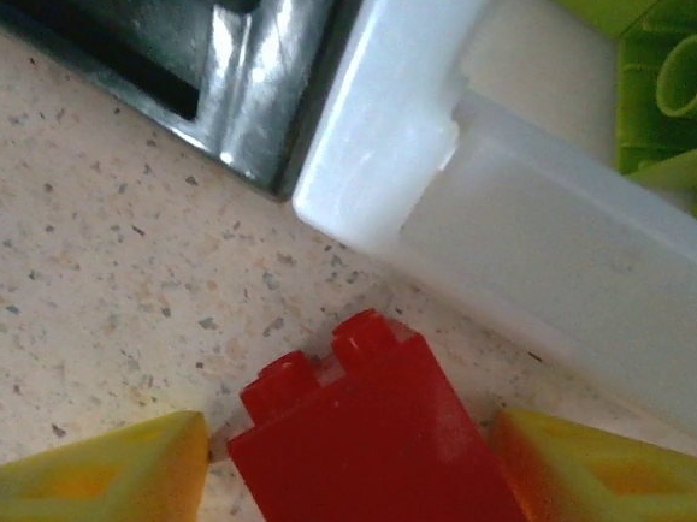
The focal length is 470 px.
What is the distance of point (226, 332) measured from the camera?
9.6cm

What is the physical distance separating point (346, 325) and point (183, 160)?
4.9cm

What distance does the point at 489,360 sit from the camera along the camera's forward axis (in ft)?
0.317

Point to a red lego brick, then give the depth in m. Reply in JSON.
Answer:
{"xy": [377, 446], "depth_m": 0.076}

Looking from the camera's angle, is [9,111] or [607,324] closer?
[607,324]

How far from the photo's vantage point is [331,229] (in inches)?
2.38

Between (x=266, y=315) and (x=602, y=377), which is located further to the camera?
(x=266, y=315)

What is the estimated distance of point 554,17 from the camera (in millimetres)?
96

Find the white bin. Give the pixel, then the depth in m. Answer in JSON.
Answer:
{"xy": [532, 265], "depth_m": 0.056}

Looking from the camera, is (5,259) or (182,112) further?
(5,259)

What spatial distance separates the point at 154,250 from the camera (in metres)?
0.097

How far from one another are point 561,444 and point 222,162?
0.066 metres

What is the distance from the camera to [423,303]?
97mm

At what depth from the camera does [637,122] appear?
0.089 meters

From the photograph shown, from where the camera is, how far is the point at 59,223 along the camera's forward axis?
0.097 m

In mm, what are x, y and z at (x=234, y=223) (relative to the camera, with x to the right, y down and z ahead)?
(-24, -8, 97)

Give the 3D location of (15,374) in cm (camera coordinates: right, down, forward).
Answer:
(-6.9, 2.3, 9.5)

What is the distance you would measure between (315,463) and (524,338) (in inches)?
1.55

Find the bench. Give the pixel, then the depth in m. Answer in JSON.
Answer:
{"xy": [87, 265], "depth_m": 0.096}

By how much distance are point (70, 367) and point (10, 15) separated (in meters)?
0.065
